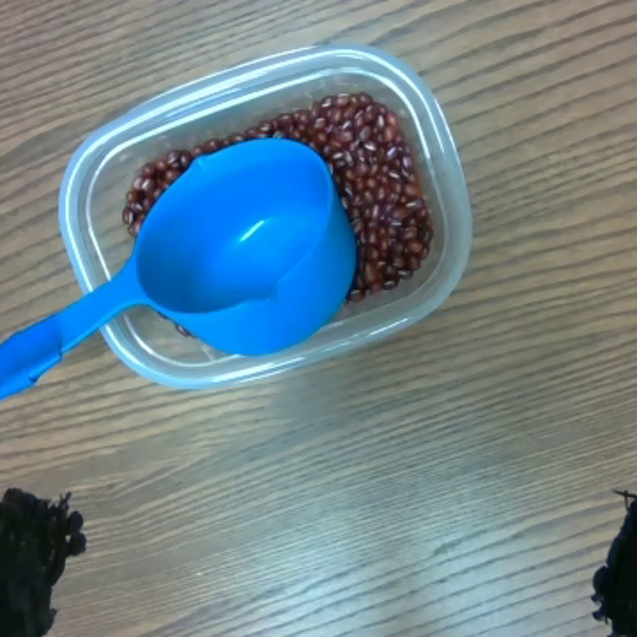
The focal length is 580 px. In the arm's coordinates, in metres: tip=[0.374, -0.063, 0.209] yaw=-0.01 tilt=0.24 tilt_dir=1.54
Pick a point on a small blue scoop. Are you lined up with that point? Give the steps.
Small blue scoop: pixel (239, 266)
Going straight down, the gripper lands at: (343, 333)
Error right in the picture ~ -0.048 m
Error up in the picture ~ 0.025 m
Picture right, in the arm's axes = (cos(yaw), sin(yaw)) = (cos(-0.01), sin(-0.01)) = (1.000, -0.010)
Picture up, in the arm's axes = (-sin(yaw), cos(yaw)) = (0.010, 1.000)
Move = error right * picture right + error up * picture up = -0.048 * (1.000, -0.010) + 0.025 * (0.010, 1.000) = (-0.048, 0.025) m
Target = tip + move = (0.374, -0.063) + (-0.048, 0.025) = (0.326, -0.038) m
Length of the move = sqrt((-0.048)**2 + 0.025**2) = 0.054 m
Lined up (within 0.02 m)? 0.054 >= 0.02, so no
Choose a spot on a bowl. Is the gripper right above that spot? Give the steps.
Bowl: pixel (209, 108)
Going straight down, the gripper lands at: (343, 333)
Error right in the picture ~ -0.054 m
Error up in the picture ~ 0.091 m
Picture right, in the arm's axes = (cos(yaw), sin(yaw)) = (cos(-0.01), sin(-0.01)) = (1.000, -0.010)
Picture up, in the arm's axes = (-sin(yaw), cos(yaw)) = (0.010, 1.000)
Move = error right * picture right + error up * picture up = -0.054 * (1.000, -0.010) + 0.091 * (0.010, 1.000) = (-0.053, 0.092) m
Target = tip + move = (0.374, -0.063) + (-0.053, 0.092) = (0.321, 0.029) m
Length of the move = sqrt((-0.053)**2 + 0.092**2) = 0.106 m
Lined up (within 0.02 m)? 0.106 >= 0.02, so no
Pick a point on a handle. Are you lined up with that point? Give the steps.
Handle: pixel (13, 365)
Going straight down, the gripper lands at: (343, 333)
Error right in the picture ~ -0.129 m
Error up in the picture ~ -0.009 m
Picture right, in the arm's axes = (cos(yaw), sin(yaw)) = (cos(-0.01), sin(-0.01)) = (1.000, -0.010)
Picture up, in the arm's axes = (-sin(yaw), cos(yaw)) = (0.010, 1.000)
Move = error right * picture right + error up * picture up = -0.129 * (1.000, -0.010) + (-0.009) * (0.010, 1.000) = (-0.129, -0.008) m
Target = tip + move = (0.374, -0.063) + (-0.129, -0.008) = (0.245, -0.071) m
Length of the move = sqrt((-0.129)**2 + (-0.008)**2) = 0.129 m
Lined up (within 0.02 m)? 0.129 >= 0.02, so no
